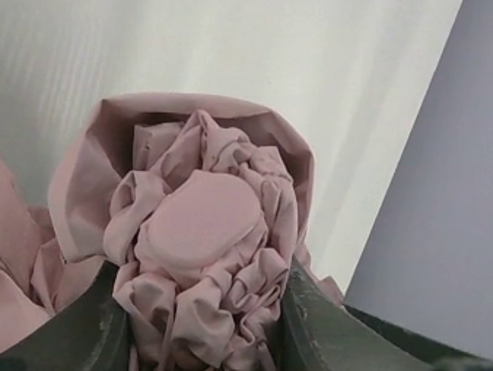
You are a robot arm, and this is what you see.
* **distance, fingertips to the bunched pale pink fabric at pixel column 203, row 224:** 4 cm
